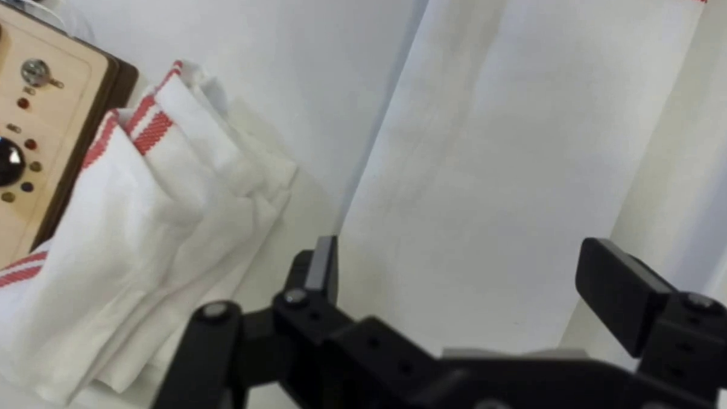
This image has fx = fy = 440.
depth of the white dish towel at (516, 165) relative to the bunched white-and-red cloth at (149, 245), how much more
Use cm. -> The white dish towel at (516, 165) is farther by 5.5 centimetres.
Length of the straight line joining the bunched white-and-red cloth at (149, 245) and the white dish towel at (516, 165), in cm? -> Looks like 19.4 centimetres.
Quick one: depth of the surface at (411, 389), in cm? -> The camera is 8.0 centimetres from the surface at (411, 389).
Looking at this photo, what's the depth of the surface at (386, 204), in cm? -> The depth is 26.0 centimetres.
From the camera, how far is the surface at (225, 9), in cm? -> It's roughly 25.5 centimetres from the lens.
